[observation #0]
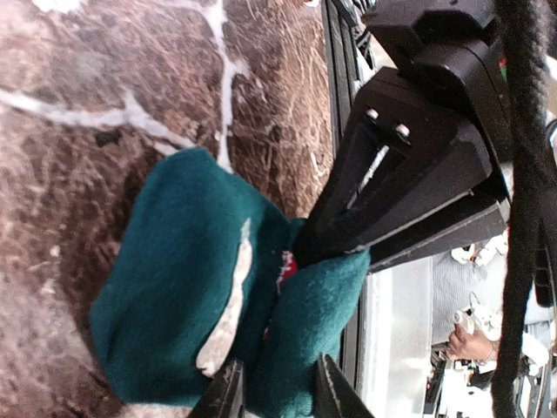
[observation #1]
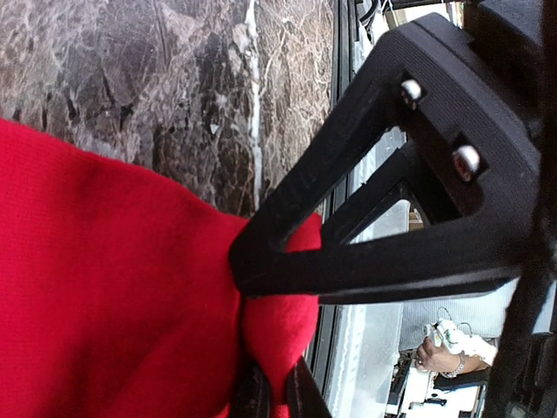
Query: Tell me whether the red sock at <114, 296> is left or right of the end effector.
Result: Left for the red sock at <114, 296>.
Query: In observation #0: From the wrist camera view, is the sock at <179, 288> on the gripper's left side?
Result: Yes
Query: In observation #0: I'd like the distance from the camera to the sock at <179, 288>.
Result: The camera is 7.6 centimeters from the sock at <179, 288>.
